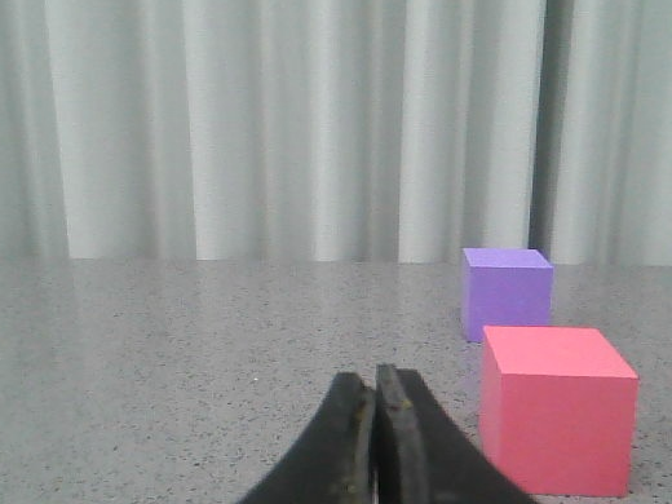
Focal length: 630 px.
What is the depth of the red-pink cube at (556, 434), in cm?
30.9
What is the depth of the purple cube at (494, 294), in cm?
46.2
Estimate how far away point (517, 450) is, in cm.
28.8
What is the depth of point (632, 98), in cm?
69.7
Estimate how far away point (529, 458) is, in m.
0.288
